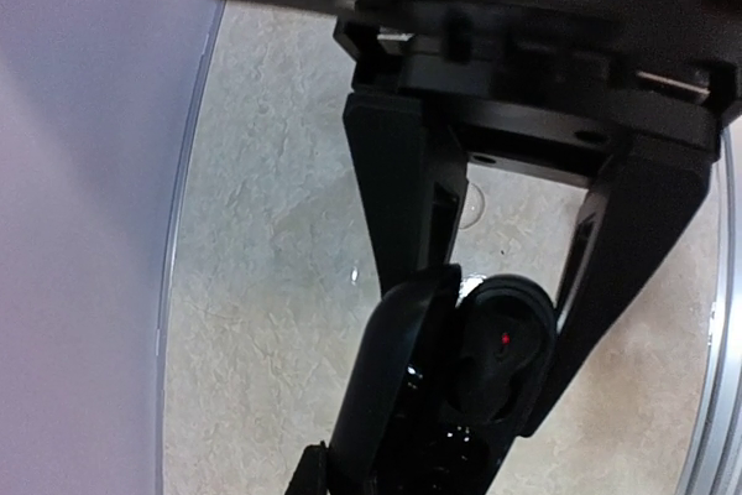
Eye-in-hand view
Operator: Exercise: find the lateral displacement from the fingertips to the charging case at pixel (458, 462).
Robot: Right by 3 centimetres
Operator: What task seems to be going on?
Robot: Handling a small black case
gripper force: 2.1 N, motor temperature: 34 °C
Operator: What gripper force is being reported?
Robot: The reported gripper force is 2.1 N.
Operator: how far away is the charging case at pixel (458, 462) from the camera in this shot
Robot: 9 centimetres
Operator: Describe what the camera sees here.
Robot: A black gripper reaches down over a pale, stone-patterned surface, with a glossy black case that looks open between or near its jaws. A small red light glows inside the case. There is a plain pale area on the left and a shiny metallic-looking edge on the right.
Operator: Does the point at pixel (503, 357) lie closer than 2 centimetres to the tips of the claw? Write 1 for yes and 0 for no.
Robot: 0
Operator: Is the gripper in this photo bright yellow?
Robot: No, the gripper is black.
